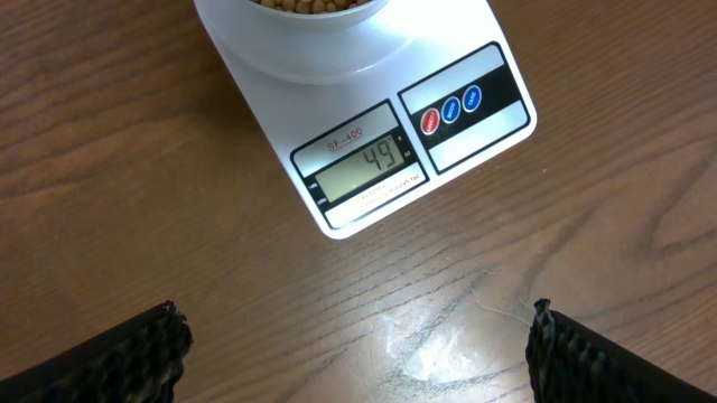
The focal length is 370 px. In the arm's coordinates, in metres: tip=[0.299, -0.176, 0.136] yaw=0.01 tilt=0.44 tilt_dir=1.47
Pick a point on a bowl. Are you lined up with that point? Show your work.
Bowl: at (329, 21)
Where the gripper would land: (349, 248)
Error right in the image: about -0.011 m
Error up in the image: about 0.118 m
Image right, in the arm's axes = (cos(yaw), sin(yaw)) = (cos(0.01), sin(0.01)) = (1.000, 0.010)
Image up, in the arm's axes = (-sin(yaw), cos(yaw)) = (-0.010, 1.000)
Move = error right * image right + error up * image up = -0.011 * (1.000, 0.010) + 0.118 * (-0.010, 1.000) = (-0.012, 0.118) m
Target = tip + move = (0.299, -0.176) + (-0.012, 0.118) = (0.287, -0.058) m
Distance to move = sqrt((-0.012)^2 + 0.118^2) = 0.119 m
Lined up (within 0.02 m)? 0.119 >= 0.02, so no
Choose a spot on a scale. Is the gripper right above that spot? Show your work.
Scale: at (389, 101)
Where the gripper would land: (349, 248)
Error right in the image: about 0.023 m
Error up in the image: about 0.091 m
Image right, in the arm's axes = (cos(yaw), sin(yaw)) = (cos(0.01), sin(0.01)) = (1.000, 0.010)
Image up, in the arm's axes = (-sin(yaw), cos(yaw)) = (-0.010, 1.000)
Move = error right * image right + error up * image up = 0.023 * (1.000, 0.010) + 0.091 * (-0.010, 1.000) = (0.022, 0.091) m
Target = tip + move = (0.299, -0.176) + (0.022, 0.091) = (0.321, -0.085) m
Distance to move = sqrt(0.022^2 + 0.091^2) = 0.094 m
Lined up (within 0.02 m)? 0.094 >= 0.02, so no
